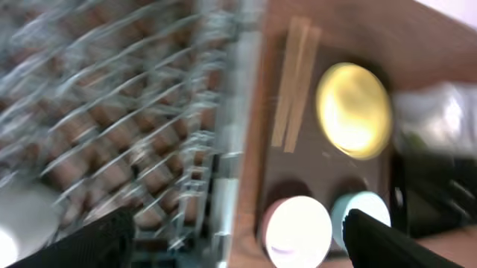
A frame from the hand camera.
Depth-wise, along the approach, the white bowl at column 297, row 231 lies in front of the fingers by 23.6 cm.
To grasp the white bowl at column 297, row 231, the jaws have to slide right.
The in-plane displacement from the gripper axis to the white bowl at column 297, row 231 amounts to 10.0 cm to the right and 27.0 cm down.
